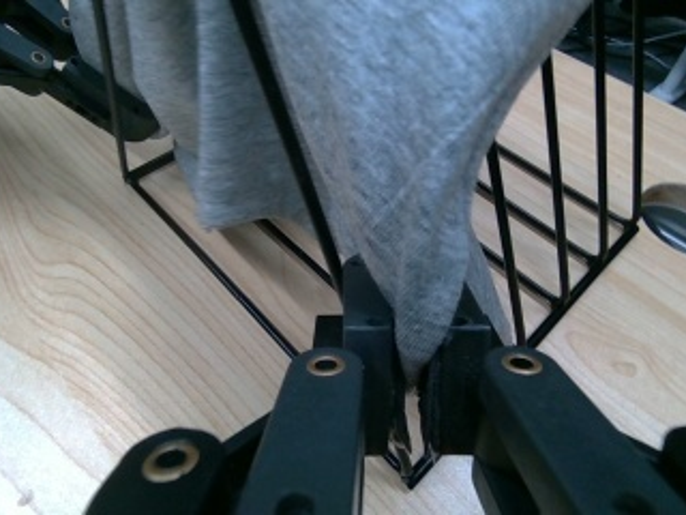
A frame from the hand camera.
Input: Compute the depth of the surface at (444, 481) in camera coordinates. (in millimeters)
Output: Approx. 153 mm
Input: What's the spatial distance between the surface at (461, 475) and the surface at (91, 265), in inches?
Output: Approx. 6.8 in
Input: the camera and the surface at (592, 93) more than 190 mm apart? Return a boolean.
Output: True
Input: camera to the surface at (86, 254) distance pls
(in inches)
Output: Approx. 8.2 in
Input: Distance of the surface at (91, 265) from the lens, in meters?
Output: Approx. 0.204 m
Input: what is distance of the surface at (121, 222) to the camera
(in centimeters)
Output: Approx. 21.8 cm
